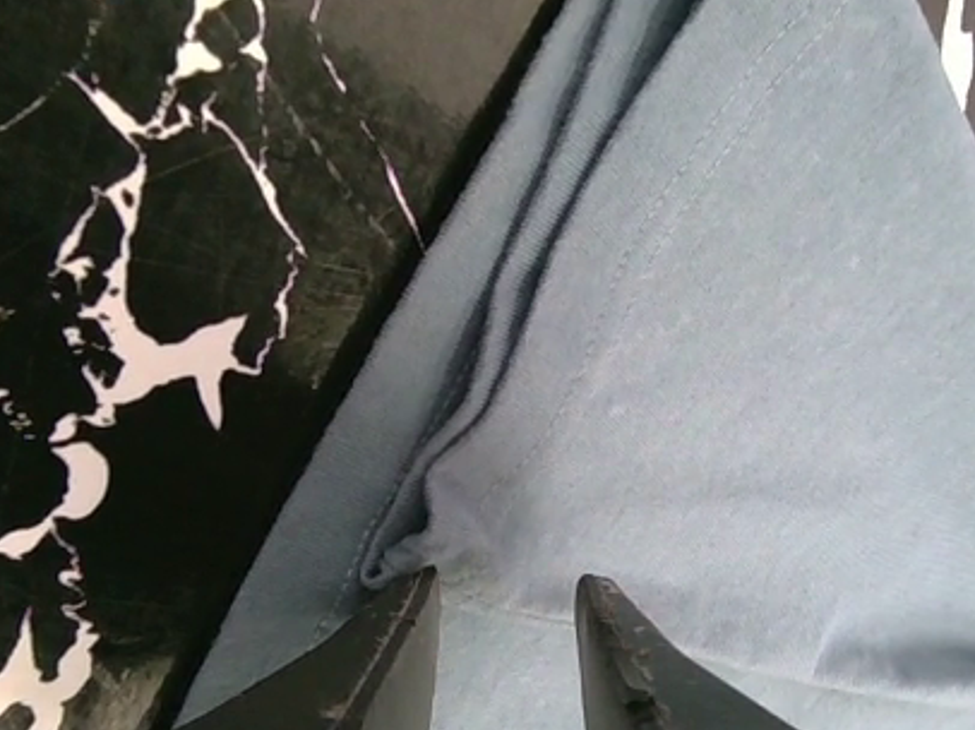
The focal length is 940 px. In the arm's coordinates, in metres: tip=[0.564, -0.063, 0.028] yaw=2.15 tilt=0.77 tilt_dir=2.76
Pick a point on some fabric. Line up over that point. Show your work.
Fabric: pixel (719, 351)
Going straight down, the gripper lands at: (468, 572)
Error right in the image ≈ 0.057 m
Error up in the image ≈ 0.027 m
Image right, in the arm's axes = (cos(yaw), sin(yaw)) = (cos(2.15), sin(2.15)) = (-0.547, 0.837)
Image up, in the arm's axes = (-sin(yaw), cos(yaw)) = (-0.837, -0.547)
Move = error right * image right + error up * image up = 0.057 * (-0.547, 0.837) + 0.027 * (-0.837, -0.547) = (-0.054, 0.033) m
New position = tip + move = (0.564, -0.063) + (-0.054, 0.033) = (0.510, -0.030) m
Distance to move = sqrt((-0.054)^2 + 0.033^2) = 0.063 m
Lined up before the move (within 0.02 m)? 0.063 >= 0.02, so no
